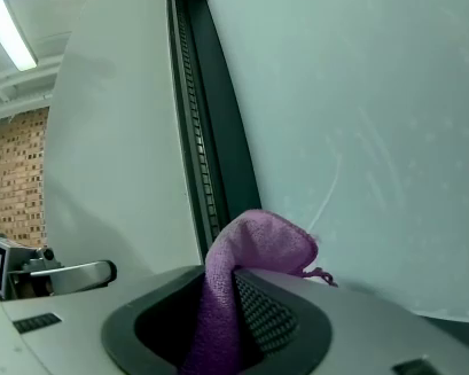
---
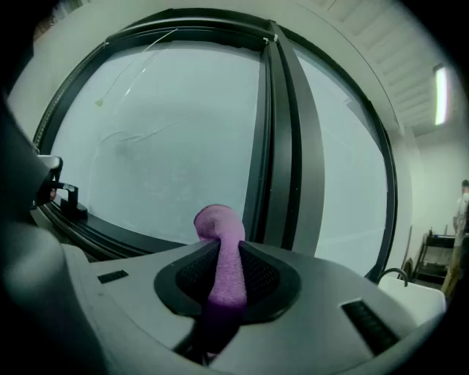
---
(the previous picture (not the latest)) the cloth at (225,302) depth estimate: 3.5 in
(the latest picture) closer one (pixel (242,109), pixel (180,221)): Pixel (180,221)
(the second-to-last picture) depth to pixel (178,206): 12.7 in
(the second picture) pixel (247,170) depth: 8.9 in
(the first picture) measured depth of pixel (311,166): 6.9 in
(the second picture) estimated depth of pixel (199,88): 8.9 in
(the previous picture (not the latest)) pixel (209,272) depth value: 3.8 in
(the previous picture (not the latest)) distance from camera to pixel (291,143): 7.6 in
